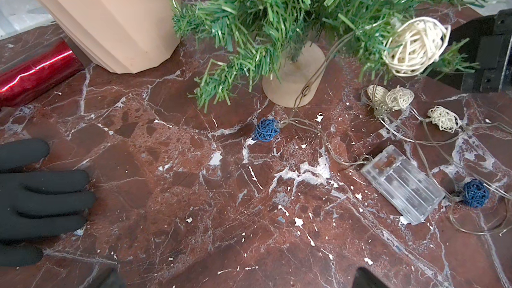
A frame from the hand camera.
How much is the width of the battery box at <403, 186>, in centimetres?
5 cm.
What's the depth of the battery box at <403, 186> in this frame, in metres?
0.28 m.
